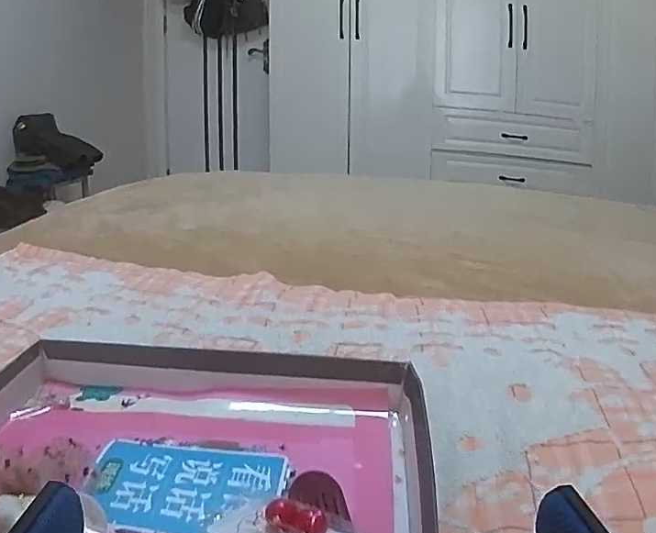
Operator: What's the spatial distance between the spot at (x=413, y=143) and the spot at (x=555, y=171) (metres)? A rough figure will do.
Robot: 0.70 metres.
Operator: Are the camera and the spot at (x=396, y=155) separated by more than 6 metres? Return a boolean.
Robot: False
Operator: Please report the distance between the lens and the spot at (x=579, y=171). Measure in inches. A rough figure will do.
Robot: 100 inches.
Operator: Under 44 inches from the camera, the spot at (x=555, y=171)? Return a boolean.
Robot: False
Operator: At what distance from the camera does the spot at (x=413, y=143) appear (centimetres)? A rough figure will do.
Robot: 266 centimetres.
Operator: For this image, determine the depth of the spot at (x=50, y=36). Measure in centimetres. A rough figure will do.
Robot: 241 centimetres.
